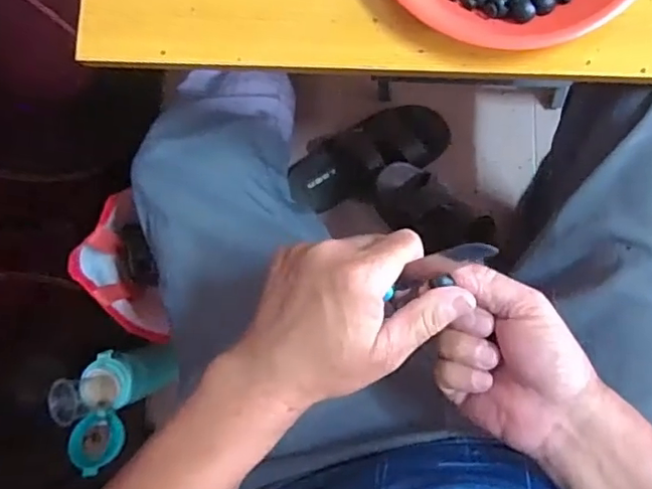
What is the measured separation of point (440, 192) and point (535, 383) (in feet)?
1.607

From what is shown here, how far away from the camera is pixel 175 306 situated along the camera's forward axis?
0.543m

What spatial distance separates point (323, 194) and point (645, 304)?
22.13 inches

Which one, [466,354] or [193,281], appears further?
[193,281]

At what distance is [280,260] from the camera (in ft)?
1.174

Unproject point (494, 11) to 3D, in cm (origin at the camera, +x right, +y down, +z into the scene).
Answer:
(11.1, -15.4, 35.5)

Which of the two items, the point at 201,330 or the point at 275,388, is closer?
the point at 275,388

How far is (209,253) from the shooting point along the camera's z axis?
1.829 ft

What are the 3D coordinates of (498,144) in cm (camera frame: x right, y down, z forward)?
(26.5, -15.4, 83.9)

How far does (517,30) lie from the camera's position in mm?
352

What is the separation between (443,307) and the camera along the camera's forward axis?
0.329 m

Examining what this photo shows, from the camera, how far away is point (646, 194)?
14.58 inches

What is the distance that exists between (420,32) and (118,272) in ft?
1.828

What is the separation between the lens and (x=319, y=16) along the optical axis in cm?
39.0

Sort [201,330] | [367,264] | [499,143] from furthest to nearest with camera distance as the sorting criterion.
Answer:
[499,143]
[201,330]
[367,264]

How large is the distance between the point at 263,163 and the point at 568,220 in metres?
0.333

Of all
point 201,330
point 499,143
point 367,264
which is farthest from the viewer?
point 499,143

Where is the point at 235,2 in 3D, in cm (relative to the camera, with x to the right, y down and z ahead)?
(-6.2, -17.2, 40.7)

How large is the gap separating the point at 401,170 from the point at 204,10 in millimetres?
437

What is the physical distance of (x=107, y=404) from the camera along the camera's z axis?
733 mm

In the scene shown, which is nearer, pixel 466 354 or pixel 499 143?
pixel 466 354

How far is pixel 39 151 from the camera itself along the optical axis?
2.164 feet

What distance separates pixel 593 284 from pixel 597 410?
0.389ft
